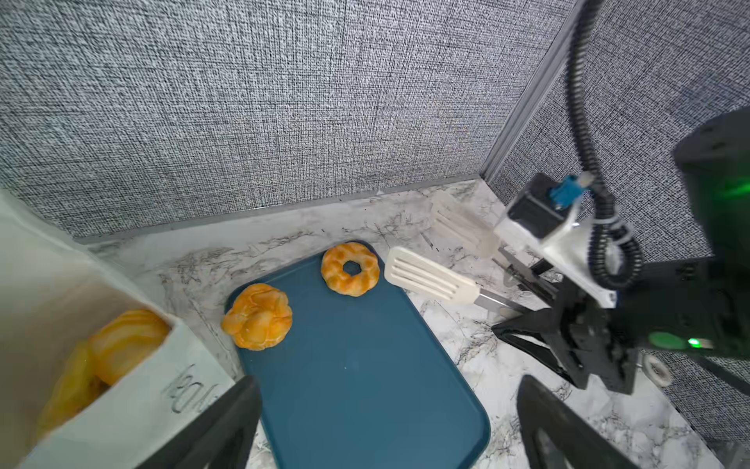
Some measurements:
* **forward distance from the jaw tips along the gripper's pointing direction to the ridged roll at (258, 317):** 0.215 m.
* **in-hand camera vertical offset from the tool axis to the paper bag at (121, 407):** 0.040 m down.
* **the paper bag at (121, 407) horizontal side vs hand:** Left.
* **gripper lateral delta to the ridged roll at (258, 317):** 0.171 m left.
* **left or right from the jaws to the teal tray at (365, 385):** Left.
